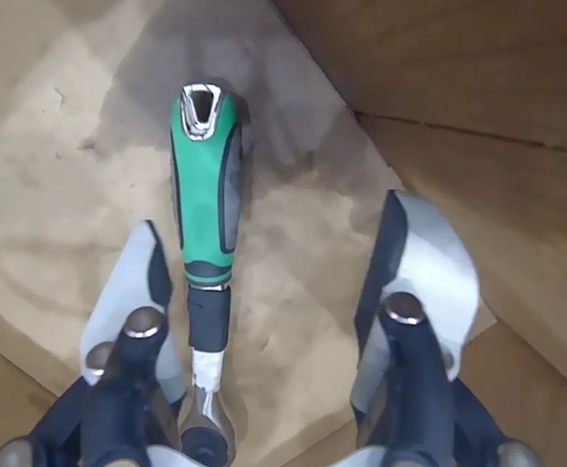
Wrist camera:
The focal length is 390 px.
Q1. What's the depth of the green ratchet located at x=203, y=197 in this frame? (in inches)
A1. 6.2 in

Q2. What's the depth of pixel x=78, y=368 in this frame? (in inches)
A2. 8.4 in

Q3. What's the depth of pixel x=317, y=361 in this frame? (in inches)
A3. 8.7 in

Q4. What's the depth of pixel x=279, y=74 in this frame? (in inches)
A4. 6.4 in

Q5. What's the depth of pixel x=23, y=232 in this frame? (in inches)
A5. 7.2 in

